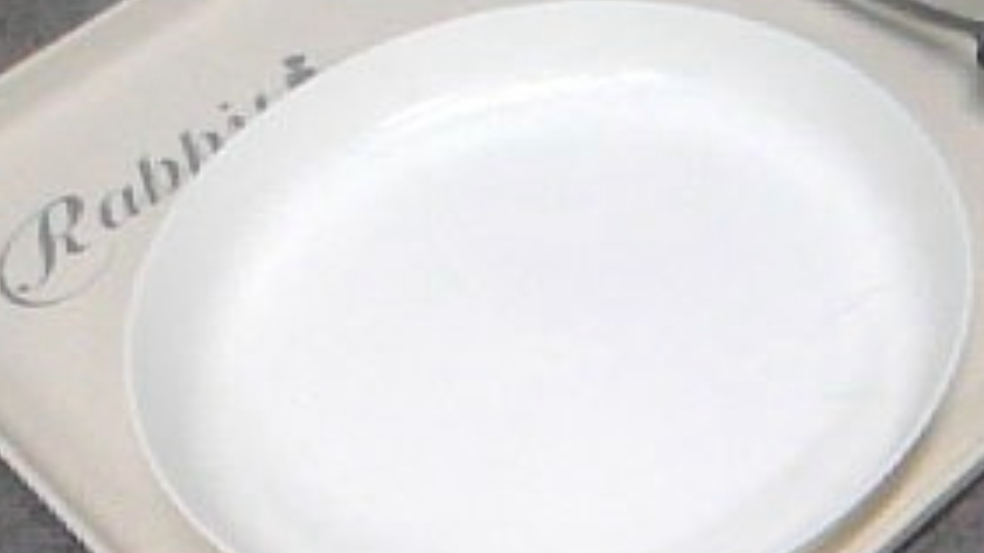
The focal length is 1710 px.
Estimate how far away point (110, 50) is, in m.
0.462
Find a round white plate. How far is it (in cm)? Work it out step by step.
Location: (572, 306)
Opposite edges: (132, 383), (971, 263)
Apparent size = sqrt((971 - 132)**2 + (383 - 263)**2) = 848 px
True size ~ 18.1 cm
Distance = focal length * true size / apparent size = 1710 * 18.1 / 848 = 36.5 cm
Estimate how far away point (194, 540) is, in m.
0.364
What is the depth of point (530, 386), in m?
0.375
